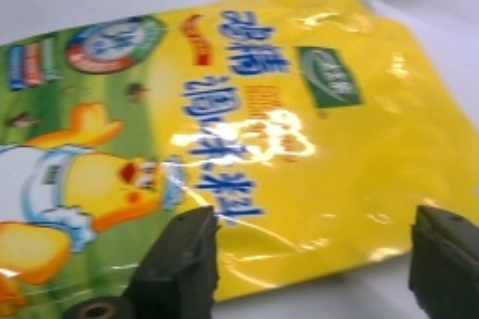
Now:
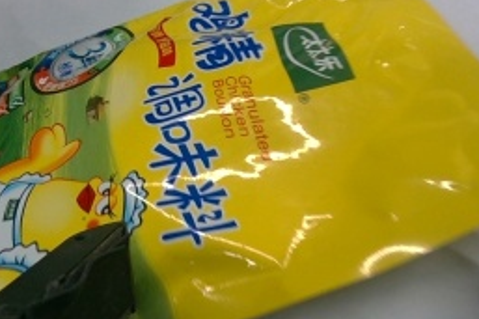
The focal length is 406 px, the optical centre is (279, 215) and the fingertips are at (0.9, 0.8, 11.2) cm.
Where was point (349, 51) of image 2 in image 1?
[360, 80]
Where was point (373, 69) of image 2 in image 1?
[378, 99]
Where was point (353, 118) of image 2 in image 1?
[360, 137]
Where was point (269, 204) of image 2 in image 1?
[289, 198]
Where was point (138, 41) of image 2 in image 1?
[173, 37]
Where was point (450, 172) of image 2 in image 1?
[431, 191]
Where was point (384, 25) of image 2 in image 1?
[388, 62]
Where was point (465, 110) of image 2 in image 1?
[445, 145]
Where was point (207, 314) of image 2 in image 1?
[237, 281]
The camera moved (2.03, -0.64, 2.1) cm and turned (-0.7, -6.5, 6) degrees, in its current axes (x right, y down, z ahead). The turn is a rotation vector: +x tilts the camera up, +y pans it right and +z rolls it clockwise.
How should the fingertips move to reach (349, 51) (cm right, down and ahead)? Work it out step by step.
In image 1: (360, 80)
Lens distortion: small
With the camera's turn undone = (360, 80) rotated by (0.7, 6.5, -6) degrees = (394, 60)
Shift in x = 394 - 349 = 45 px
Pixels from centre = 394 - 279 = 115 px
Depth = (focal length × move right - pixels from centre × move ahead) / shift = (406 × 2.03 - 115 × 2.1) / 45 = (824.18 - 241.5) / 45 = 582.68 / 45 = 12.9 cm
Right of the camera = (x - centre x) × depth / focal length = (349 - 279) × 12.9 / 406 = 2.2 cm
Down from the camera = (y - centre y) × depth / focal length = (51 - 215) × 12.9 / 406 = -5.2 cm
From the fingertips = (right, down, depth) - fingertips = (2.2, -5.2, 12.9) - (0.9, 0.8, 11.2) = (1.3, -6.0, 1.7) cm
Would the fingertips close on that exact spot? no
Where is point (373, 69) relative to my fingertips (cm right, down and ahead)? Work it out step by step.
In image 1: (378, 99)
Lens distortion: small
With the camera's turn undone = (378, 99) rotated by (0.7, 6.5, -6) degrees = (415, 77)
Shift in x = 415 - 373 = 42 px
Pixels from centre = 415 - 279 = 136 px
Depth = (focal length × move right - pixels from centre × move ahead) / shift = (406 × 2.03 - 136 × 2.1) / 42 = (824.18 - 285.6) / 42 = 538.58 / 42 = 12.8 cm
Right of the camera = (x - centre x) × depth / focal length = (373 - 279) × 12.8 / 406 = 3.0 cm
Down from the camera = (y - centre y) × depth / focal length = (69 - 215) × 12.8 / 406 = -4.6 cm
From the fingertips = (right, down, depth) - fingertips = (3.0, -4.6, 12.8) - (0.9, 0.8, 11.2) = (2.1, -5.4, 1.6) cm
Would the fingertips close on that exact spot? no
